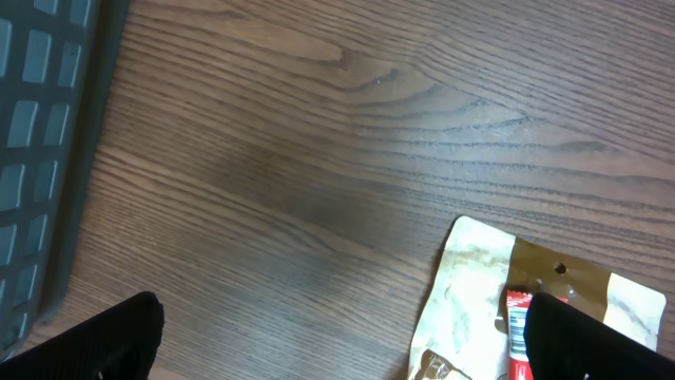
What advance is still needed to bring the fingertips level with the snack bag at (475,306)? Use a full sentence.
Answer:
Only counting the approach direction, the snack bag at (475,306) is forward of the fingertip plane by 11.3 centimeters.
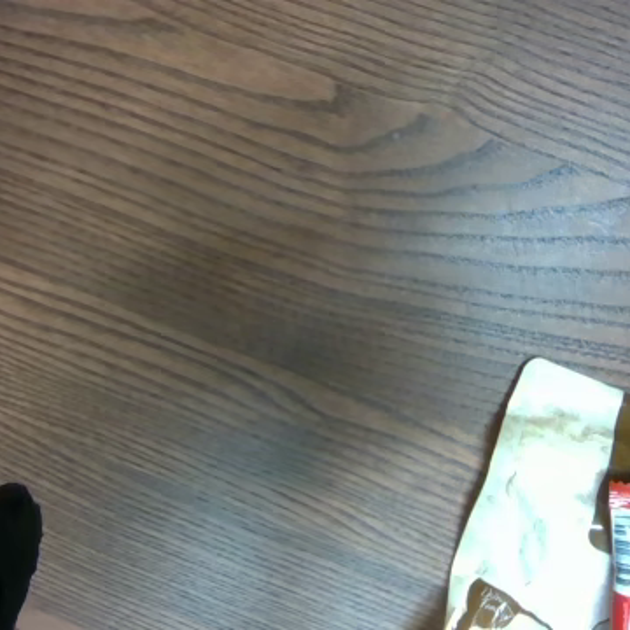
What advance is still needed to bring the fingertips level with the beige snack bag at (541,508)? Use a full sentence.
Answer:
Only counting the approach direction, the beige snack bag at (541,508) is forward of the fingertip plane by 11.4 centimeters.
